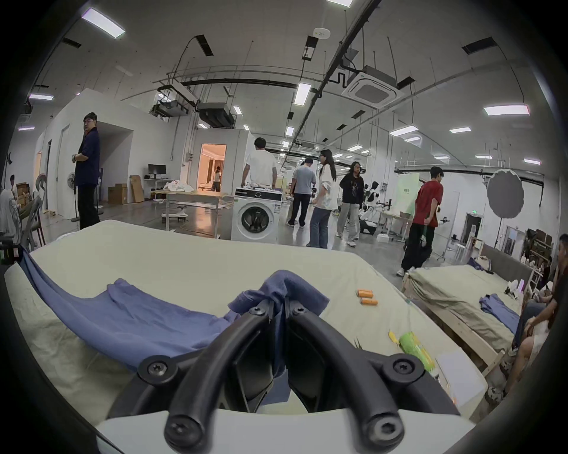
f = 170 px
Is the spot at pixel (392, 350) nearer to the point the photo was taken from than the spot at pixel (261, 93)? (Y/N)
Y
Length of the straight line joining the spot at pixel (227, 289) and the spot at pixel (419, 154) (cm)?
1169.9
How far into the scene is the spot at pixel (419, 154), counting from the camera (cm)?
733.1
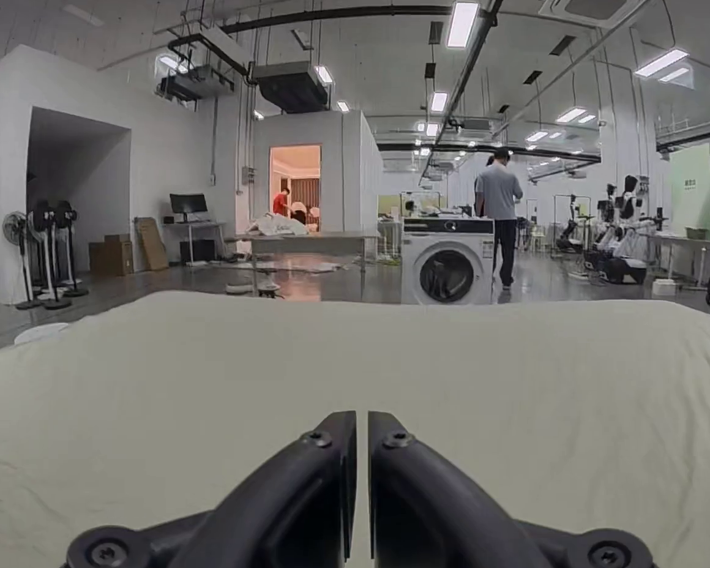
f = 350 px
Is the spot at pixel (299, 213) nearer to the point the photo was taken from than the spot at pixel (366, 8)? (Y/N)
N
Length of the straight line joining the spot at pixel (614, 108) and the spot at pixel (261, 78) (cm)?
692.4
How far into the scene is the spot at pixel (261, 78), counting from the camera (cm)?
521.3
